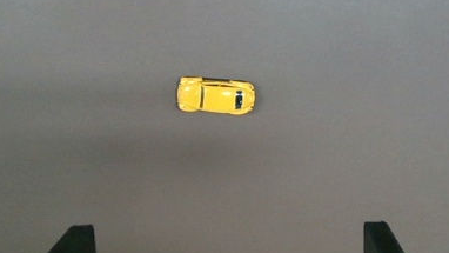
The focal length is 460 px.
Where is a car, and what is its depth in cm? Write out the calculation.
Location: (200, 94)
Opposite edges: (177, 93), (254, 98)
Span in the image = sqrt((254 - 177)**2 + (98 - 93)**2) = 77 px
Physical span ~ 10.4 cm
Distance from the camera = focal length * physical span / span in the image = 460 * 10.4 / 77 = 62.1 cm
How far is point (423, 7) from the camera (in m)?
0.626
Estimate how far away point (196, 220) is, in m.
0.666
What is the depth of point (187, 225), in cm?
66.7
